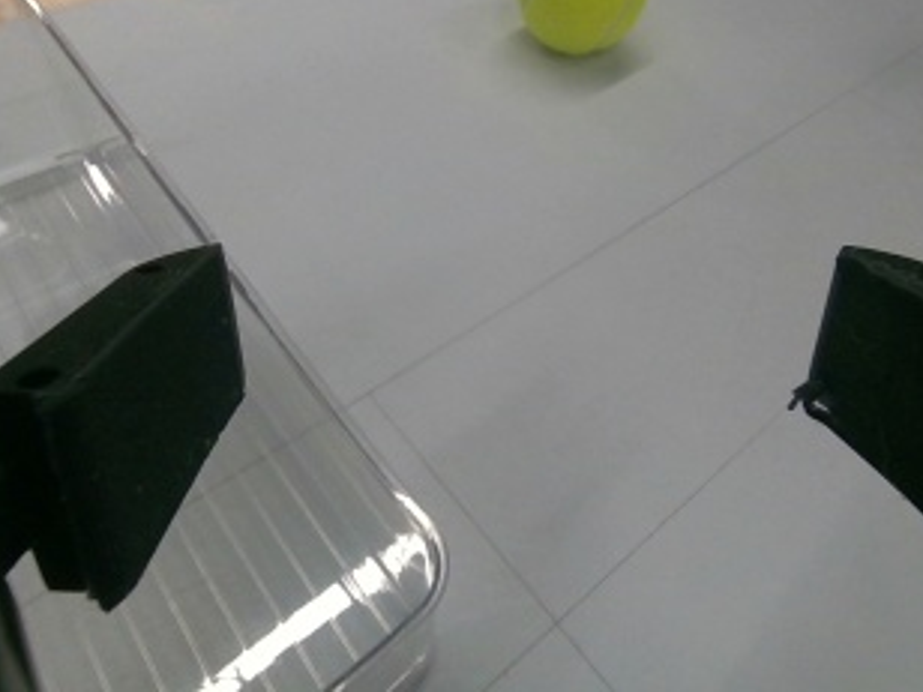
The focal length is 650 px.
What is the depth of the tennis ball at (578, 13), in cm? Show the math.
Actual span ≈ 5.7 cm
Edge pixels: (522, 13), (639, 13)
Span in pixels = 639 − 522 = 117 px
Distance from the camera = focal length × actual span / span in pixels = 650 × 5.7 / 117 = 31.7 cm
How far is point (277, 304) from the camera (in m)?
0.235
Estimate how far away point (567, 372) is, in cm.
22.7
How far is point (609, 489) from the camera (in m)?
0.203
